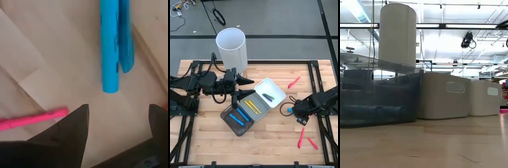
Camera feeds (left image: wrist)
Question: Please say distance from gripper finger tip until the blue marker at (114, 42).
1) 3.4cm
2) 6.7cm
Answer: 2)

